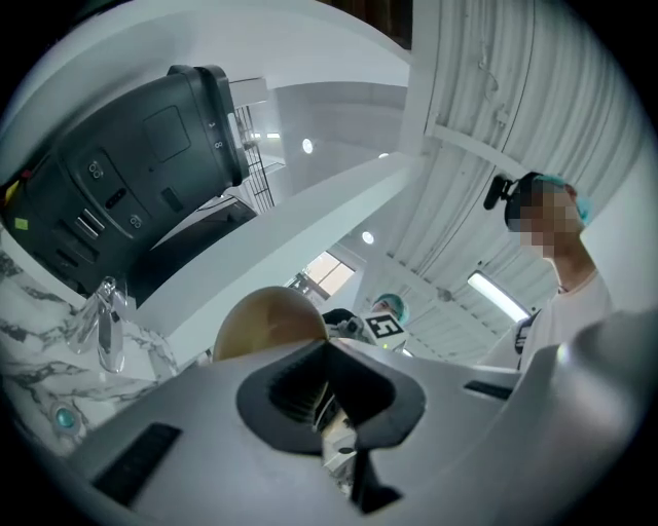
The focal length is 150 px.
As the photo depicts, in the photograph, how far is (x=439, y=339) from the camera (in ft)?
8.867

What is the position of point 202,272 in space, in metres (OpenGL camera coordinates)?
(-0.436, -0.036, -0.455)

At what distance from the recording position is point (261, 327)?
127 mm

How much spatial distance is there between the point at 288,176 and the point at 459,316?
6110mm

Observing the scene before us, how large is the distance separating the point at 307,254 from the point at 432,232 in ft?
5.660

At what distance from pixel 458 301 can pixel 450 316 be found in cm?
36.6

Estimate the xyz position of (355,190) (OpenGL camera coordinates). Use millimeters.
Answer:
(136, 352, -711)

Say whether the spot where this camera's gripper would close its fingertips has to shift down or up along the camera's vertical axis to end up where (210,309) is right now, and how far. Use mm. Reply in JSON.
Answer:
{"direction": "down", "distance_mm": 96}

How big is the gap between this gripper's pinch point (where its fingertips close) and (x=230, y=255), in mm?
524

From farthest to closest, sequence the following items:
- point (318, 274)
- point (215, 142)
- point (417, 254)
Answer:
point (318, 274)
point (417, 254)
point (215, 142)

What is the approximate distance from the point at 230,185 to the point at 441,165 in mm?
1727

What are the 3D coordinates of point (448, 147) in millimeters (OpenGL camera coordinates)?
(1095, 1040, -990)

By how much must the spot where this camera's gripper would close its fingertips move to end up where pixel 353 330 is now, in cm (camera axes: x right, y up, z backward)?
(3.4, -5.7, -12.8)

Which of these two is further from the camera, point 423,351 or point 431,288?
point 423,351

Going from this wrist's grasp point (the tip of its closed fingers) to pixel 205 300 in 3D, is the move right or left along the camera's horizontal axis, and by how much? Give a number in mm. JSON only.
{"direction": "left", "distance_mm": 379}

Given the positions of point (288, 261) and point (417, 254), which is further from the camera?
point (417, 254)

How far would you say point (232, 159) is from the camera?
1.554ft

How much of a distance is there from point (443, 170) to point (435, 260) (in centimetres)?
116.1

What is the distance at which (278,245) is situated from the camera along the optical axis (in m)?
0.513

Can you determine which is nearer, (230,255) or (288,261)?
(230,255)

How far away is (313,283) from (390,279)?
377.0 cm

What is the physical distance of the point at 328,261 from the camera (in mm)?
6377

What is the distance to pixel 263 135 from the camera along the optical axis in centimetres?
405.3

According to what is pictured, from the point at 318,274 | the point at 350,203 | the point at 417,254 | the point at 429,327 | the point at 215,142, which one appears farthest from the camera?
the point at 318,274

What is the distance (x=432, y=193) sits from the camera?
4.549 feet

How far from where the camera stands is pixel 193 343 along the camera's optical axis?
408 millimetres

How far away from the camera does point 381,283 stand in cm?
299.8
